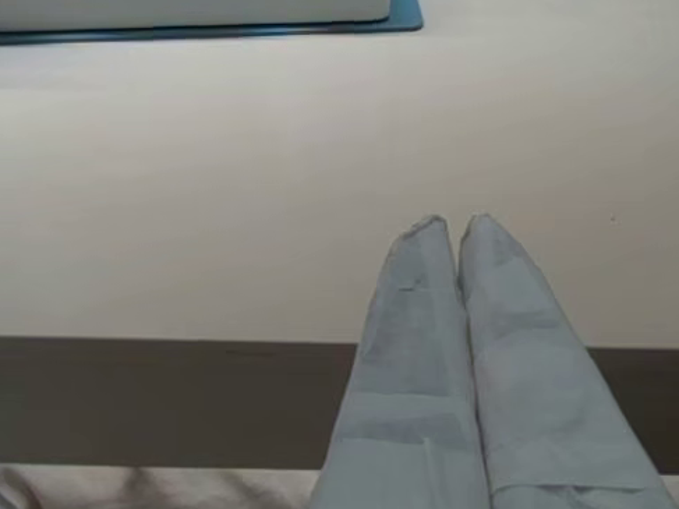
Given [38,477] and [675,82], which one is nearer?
[675,82]

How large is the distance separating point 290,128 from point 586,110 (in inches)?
6.94

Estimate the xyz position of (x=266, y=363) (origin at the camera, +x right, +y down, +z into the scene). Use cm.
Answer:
(-3.2, 4.9, 40.2)

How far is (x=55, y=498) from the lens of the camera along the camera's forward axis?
71.0 centimetres

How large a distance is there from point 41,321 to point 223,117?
182mm

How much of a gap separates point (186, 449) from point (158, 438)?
1.5 centimetres

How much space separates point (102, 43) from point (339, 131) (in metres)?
0.19

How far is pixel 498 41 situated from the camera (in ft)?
1.99

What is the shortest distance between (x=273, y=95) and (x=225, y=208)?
4.52 inches

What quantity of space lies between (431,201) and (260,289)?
0.11 metres

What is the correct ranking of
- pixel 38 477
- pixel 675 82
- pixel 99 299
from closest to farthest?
pixel 99 299 → pixel 675 82 → pixel 38 477

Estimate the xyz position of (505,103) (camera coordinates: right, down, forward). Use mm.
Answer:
(100, -90, 546)

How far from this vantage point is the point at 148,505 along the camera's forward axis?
28.16 inches

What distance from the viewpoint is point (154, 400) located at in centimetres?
42.2

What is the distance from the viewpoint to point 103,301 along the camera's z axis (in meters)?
0.41

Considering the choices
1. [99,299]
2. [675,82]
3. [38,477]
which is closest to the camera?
[99,299]

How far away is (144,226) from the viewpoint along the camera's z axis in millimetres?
459

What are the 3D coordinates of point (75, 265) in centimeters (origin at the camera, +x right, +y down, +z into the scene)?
(-12.5, 0.6, 43.5)

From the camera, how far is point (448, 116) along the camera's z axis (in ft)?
1.76

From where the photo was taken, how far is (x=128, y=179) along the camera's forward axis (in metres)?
0.49

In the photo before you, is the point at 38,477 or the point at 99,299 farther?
the point at 38,477

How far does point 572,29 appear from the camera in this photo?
2.038ft

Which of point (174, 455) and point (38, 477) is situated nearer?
point (174, 455)
